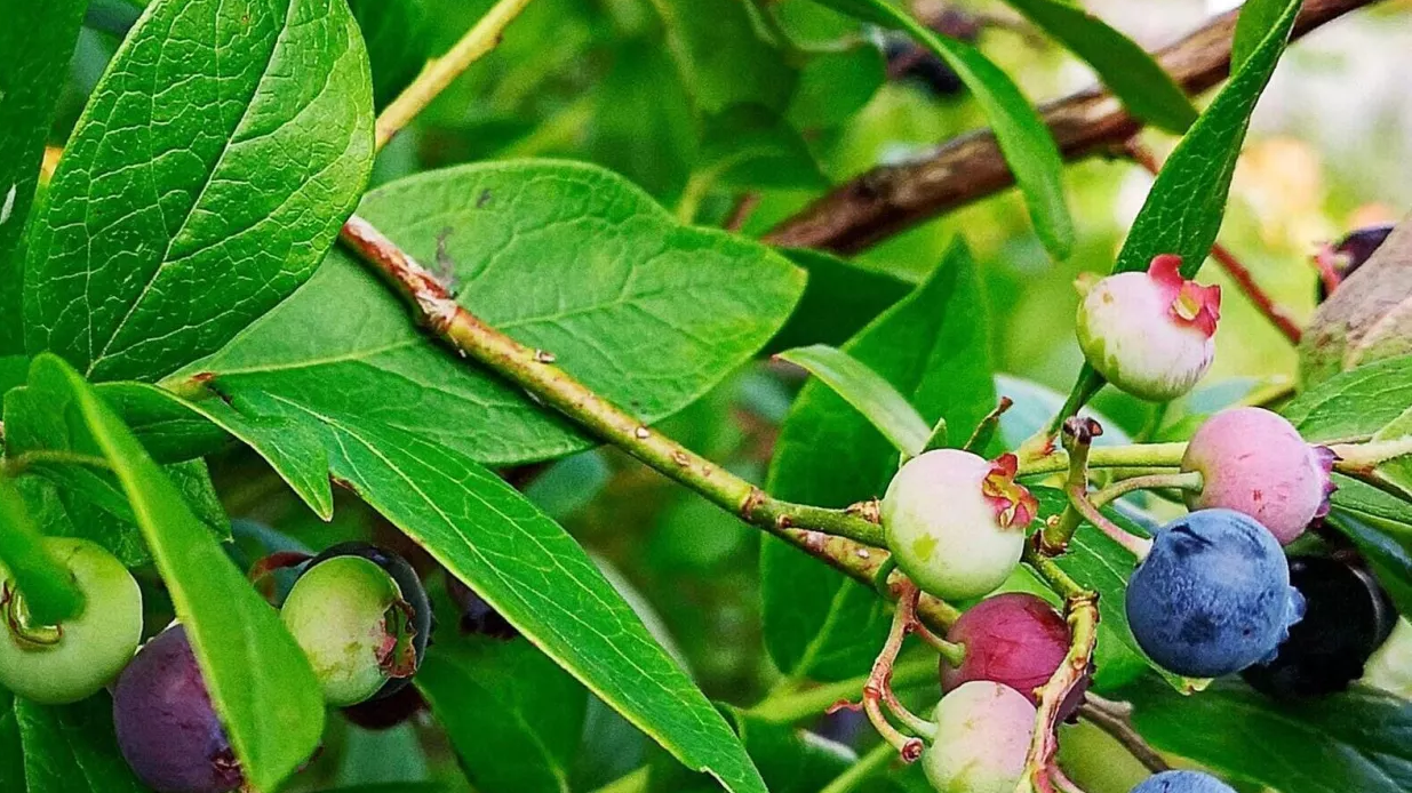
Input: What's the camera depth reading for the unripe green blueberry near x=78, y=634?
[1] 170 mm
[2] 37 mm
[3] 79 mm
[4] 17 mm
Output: [1]
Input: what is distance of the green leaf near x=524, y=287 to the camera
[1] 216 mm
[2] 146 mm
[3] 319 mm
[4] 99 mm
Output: [1]
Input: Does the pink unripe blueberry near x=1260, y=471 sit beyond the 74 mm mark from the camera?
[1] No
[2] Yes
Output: [2]
